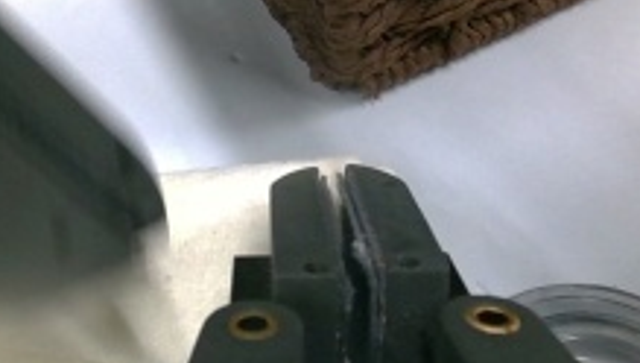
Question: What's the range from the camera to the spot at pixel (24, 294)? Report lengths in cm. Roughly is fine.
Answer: 8 centimetres.

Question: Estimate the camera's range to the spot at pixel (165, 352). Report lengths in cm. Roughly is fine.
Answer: 10 centimetres.

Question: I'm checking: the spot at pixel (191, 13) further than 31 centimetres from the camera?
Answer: No.

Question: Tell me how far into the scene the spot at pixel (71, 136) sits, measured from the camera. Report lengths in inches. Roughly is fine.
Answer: 3 inches.

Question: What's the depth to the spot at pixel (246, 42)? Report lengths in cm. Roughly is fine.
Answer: 17 centimetres.

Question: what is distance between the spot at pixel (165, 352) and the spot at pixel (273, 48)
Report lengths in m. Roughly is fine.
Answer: 0.10 metres.

